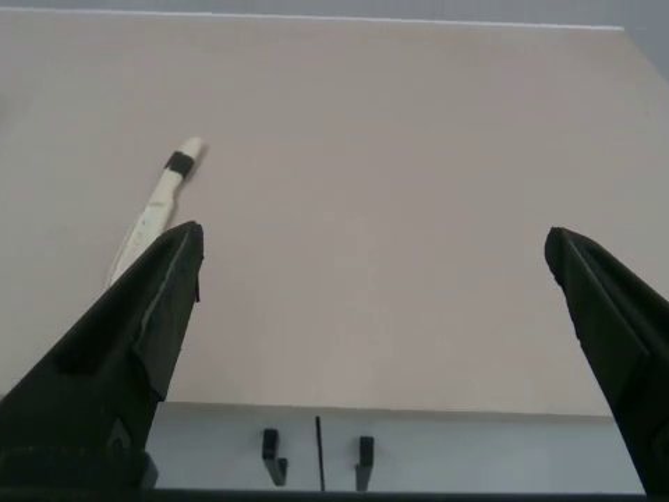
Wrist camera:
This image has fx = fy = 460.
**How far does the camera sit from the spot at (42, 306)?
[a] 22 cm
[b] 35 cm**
[b] 35 cm

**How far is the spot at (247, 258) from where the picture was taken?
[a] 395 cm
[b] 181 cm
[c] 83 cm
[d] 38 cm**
[d] 38 cm

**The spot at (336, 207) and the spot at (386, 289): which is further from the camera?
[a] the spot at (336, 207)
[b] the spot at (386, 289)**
[a] the spot at (336, 207)

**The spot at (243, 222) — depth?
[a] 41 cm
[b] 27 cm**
[a] 41 cm

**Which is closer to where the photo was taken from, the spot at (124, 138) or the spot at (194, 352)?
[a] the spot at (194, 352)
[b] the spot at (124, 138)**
[a] the spot at (194, 352)

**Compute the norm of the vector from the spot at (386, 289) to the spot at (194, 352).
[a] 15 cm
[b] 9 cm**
[a] 15 cm

